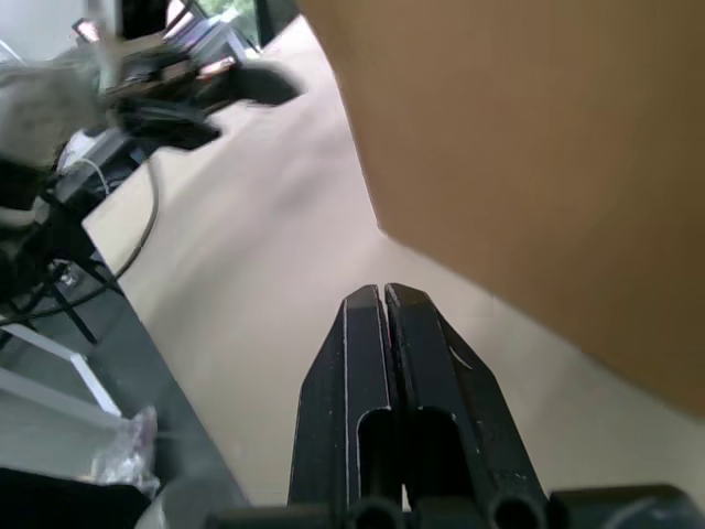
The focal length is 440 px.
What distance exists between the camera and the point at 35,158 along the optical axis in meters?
0.299

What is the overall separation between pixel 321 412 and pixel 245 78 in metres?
0.296

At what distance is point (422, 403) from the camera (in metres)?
0.062

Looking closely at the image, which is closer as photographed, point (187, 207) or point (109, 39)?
point (109, 39)

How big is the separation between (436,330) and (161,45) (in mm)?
307

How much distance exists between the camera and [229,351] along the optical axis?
0.954 feet

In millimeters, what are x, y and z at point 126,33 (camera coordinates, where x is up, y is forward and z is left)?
(154, 283, 147)

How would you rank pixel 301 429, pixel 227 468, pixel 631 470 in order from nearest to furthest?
pixel 301 429
pixel 631 470
pixel 227 468

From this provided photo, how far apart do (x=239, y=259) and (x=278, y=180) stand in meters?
0.090

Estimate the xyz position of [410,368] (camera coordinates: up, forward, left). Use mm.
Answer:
(-16, 67, -10)

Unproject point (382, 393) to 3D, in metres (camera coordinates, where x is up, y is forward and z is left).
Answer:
(-0.019, 0.064, -0.005)

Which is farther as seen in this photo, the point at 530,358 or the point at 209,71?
the point at 209,71

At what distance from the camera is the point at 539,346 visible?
0.630 ft

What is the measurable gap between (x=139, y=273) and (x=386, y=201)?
0.937 ft

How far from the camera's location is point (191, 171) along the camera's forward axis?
19.64 inches

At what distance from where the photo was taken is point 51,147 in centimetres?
30.2

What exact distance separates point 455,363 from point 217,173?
17.33 inches

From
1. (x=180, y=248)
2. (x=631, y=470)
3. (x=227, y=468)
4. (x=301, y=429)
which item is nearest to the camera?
(x=301, y=429)

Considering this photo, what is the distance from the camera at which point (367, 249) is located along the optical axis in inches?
11.13

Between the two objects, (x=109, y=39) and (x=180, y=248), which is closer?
(x=109, y=39)

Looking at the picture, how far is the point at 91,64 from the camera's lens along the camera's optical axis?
0.968ft

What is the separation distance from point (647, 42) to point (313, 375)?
3.74 inches

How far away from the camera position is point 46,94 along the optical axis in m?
0.288
